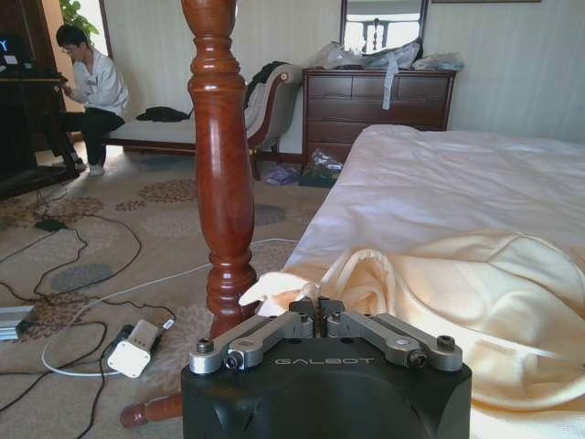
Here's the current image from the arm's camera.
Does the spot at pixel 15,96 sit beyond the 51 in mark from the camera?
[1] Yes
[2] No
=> 1
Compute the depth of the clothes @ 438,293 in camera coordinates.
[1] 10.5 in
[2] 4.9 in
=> 1
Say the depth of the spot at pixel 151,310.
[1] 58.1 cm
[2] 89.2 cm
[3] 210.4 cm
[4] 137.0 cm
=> 4
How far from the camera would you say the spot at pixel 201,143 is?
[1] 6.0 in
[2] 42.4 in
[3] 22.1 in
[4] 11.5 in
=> 3
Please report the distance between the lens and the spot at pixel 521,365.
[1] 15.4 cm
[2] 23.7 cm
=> 2
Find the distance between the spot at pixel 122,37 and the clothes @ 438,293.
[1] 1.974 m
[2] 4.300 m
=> 2
